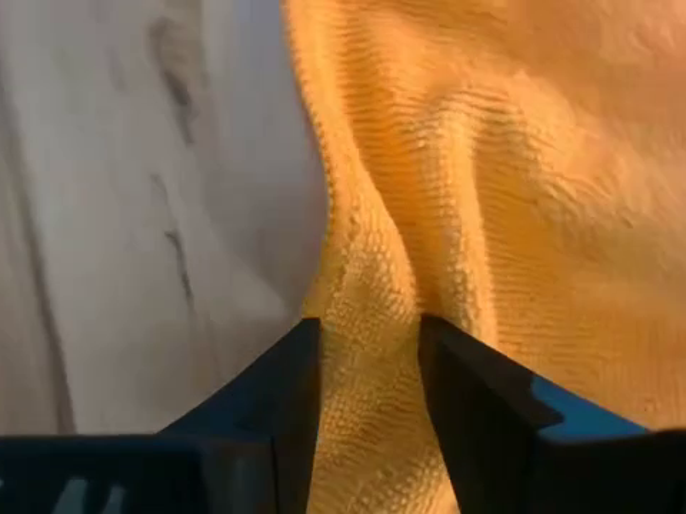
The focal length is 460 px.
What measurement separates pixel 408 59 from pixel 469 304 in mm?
58

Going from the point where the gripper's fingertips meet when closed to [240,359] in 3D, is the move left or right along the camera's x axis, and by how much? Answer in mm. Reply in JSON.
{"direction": "left", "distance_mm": 32}

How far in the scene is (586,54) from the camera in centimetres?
11.1

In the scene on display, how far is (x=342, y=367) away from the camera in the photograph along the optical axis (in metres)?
0.103

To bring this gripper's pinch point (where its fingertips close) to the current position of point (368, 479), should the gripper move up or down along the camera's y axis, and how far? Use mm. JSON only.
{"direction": "down", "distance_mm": 31}

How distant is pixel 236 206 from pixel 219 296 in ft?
0.070

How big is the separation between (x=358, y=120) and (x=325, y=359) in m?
0.055

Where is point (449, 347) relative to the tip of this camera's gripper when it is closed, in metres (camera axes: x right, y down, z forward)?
(0.012, -0.002, -0.021)

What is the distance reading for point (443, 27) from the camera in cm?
11.0

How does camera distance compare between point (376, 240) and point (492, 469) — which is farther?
point (376, 240)

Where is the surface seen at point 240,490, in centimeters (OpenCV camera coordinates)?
(-1.0, 2.2, 4.3)

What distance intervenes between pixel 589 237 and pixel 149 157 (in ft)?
0.340

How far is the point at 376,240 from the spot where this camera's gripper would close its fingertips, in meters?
0.024

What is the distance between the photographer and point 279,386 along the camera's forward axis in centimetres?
7.0

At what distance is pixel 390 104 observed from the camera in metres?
0.105

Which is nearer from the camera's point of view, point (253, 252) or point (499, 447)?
point (499, 447)

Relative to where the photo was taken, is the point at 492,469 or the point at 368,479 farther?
the point at 368,479

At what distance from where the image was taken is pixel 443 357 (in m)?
0.090

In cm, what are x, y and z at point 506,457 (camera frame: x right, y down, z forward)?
(2.3, 2.9, 6.6)

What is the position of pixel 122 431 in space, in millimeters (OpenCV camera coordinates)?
(-51, 41, 106)

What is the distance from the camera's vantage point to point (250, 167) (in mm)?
108

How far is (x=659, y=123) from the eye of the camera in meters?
0.112

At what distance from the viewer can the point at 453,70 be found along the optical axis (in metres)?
0.108

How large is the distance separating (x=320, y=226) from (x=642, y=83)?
85mm

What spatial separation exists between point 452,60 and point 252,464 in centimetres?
9.8
